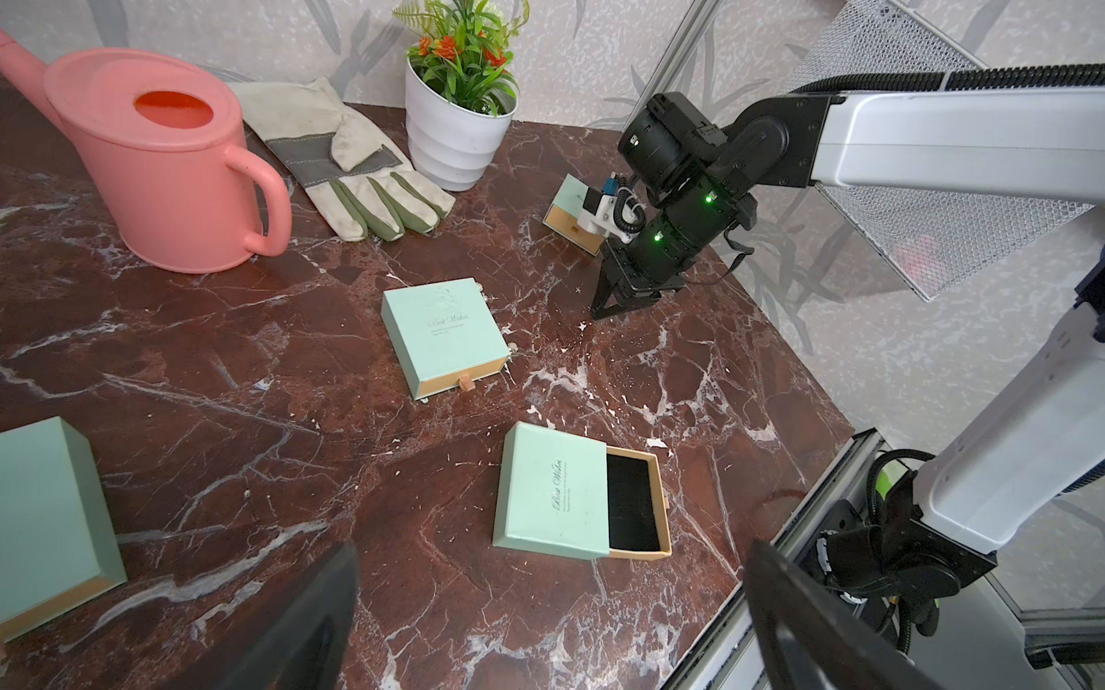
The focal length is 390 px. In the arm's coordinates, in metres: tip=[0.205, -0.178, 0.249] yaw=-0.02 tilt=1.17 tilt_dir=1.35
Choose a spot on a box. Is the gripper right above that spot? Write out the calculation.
Box: pixel (580, 504)
Where the gripper would land: (405, 627)
Error right in the image ≈ 0.121 m
Error up in the image ≈ 0.081 m
Image right, in the arm's axes = (cos(yaw), sin(yaw)) = (cos(-0.02), sin(-0.02)) = (1.000, -0.020)
Image up, in the arm's axes = (-sin(yaw), cos(yaw)) = (0.020, 1.000)
Move = error right × image right + error up × image up = 0.121 × (1.000, -0.020) + 0.081 × (0.020, 1.000) = (0.123, 0.079) m
Goal = tip + move = (0.205, -0.178) + (0.123, 0.079) = (0.328, -0.099) m
Length of the move = √(0.123² + 0.079²) = 0.146 m
Lined up (within 0.02 m)? 0.146 ≥ 0.02, so no
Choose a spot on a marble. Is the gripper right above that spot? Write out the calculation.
Marble: pixel (228, 384)
Where the gripper would land: (405, 627)
Error right in the image ≈ -0.163 m
Error up in the image ≈ 0.141 m
Image right, in the arm's axes = (cos(yaw), sin(yaw)) = (cos(-0.02), sin(-0.02)) = (1.000, -0.020)
Image up, in the arm's axes = (-sin(yaw), cos(yaw)) = (0.020, 1.000)
Move = error right × image right + error up × image up = -0.163 × (1.000, -0.020) + 0.141 × (0.020, 1.000) = (-0.160, 0.144) m
Goal = tip + move = (0.205, -0.178) + (-0.160, 0.144) = (0.045, -0.034) m
Length of the move = √((-0.160)² + 0.144²) = 0.215 m
Lined up (within 0.02 m)? 0.215 ≥ 0.02, so no
